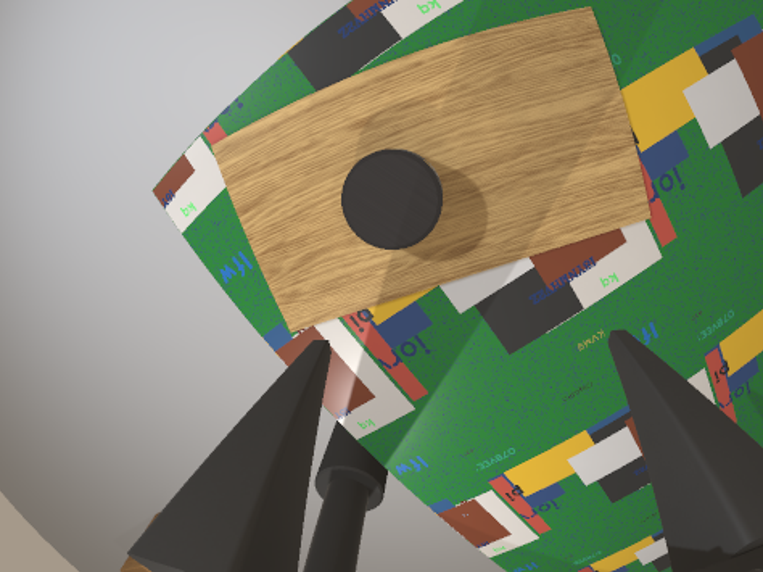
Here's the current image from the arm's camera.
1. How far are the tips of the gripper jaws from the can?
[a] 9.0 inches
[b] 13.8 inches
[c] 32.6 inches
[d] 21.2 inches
a
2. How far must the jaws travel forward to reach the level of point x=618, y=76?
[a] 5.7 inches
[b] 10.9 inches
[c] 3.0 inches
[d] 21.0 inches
b
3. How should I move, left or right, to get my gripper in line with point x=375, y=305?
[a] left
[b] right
a
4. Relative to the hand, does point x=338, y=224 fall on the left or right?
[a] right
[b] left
b
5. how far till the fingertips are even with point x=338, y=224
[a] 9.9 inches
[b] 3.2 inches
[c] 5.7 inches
a
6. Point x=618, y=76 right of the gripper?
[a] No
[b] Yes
b
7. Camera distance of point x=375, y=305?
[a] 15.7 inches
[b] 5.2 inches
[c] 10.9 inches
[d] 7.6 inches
a
